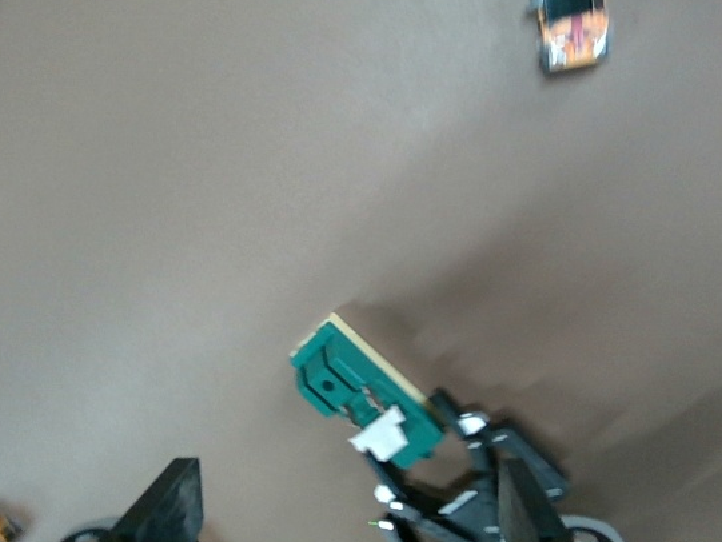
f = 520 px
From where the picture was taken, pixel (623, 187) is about 32.1 centimetres away.
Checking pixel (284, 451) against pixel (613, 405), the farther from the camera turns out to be pixel (284, 451).
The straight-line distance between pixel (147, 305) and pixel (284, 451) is 16.0 centimetres.
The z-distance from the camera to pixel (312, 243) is 36.7 centimetres.
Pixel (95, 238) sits 39.6 centimetres from the camera.
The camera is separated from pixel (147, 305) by 40.4 centimetres.
